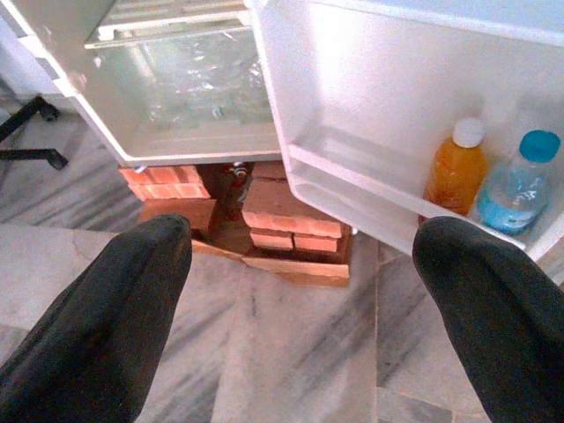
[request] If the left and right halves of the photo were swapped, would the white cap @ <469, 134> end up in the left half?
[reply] yes
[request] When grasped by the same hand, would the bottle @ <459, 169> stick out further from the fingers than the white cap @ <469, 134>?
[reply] yes
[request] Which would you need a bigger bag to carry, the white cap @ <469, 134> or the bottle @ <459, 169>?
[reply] the bottle
